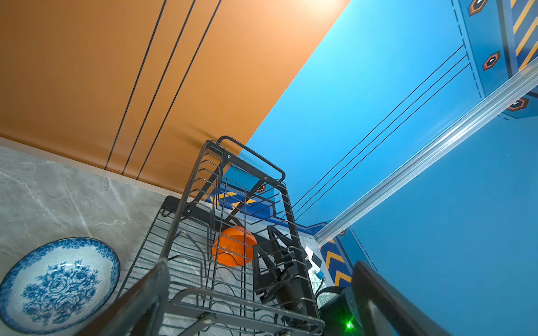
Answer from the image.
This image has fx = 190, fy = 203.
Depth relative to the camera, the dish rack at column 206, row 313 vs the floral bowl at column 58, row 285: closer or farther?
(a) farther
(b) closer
(b) closer
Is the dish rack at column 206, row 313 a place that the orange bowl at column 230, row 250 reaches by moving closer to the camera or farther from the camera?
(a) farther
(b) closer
(b) closer
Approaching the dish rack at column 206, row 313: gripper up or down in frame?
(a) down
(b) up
(a) down
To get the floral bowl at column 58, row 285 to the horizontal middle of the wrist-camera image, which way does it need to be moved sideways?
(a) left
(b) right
(b) right
